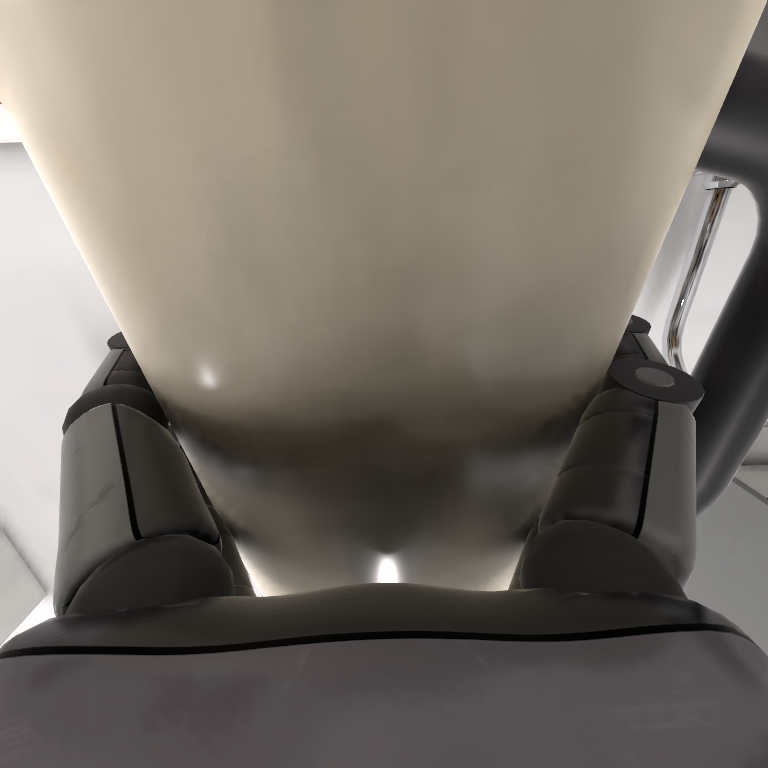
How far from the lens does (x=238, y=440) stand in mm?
61

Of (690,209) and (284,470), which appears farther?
(690,209)

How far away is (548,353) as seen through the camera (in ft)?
0.175

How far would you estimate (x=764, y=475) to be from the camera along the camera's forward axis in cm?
66.3

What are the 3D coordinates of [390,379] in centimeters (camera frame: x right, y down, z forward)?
(0.1, -0.1, 4.9)

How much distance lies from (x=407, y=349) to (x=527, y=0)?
0.036m

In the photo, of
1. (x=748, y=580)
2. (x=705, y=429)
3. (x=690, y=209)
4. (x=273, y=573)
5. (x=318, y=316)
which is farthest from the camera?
(x=748, y=580)

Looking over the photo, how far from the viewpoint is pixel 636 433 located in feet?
0.186

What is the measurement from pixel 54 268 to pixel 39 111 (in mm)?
664

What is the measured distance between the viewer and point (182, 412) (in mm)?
66

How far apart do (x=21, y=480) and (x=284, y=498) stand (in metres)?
0.942

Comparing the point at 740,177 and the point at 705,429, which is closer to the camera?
the point at 740,177

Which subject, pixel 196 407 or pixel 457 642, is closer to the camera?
pixel 457 642

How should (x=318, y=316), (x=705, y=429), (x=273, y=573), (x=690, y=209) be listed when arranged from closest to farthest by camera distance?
1. (x=318, y=316)
2. (x=273, y=573)
3. (x=705, y=429)
4. (x=690, y=209)

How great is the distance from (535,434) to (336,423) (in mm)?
39

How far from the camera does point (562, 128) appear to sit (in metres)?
0.036

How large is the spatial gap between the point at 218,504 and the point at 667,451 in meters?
0.097

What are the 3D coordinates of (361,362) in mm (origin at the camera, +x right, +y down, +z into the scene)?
(-3, -3, 47)

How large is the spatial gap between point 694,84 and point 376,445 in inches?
2.54

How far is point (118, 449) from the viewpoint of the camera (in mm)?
57

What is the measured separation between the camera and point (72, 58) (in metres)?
0.035

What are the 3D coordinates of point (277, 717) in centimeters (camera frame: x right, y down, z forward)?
(-0.8, 2.5, 2.4)

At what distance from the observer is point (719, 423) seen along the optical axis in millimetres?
112
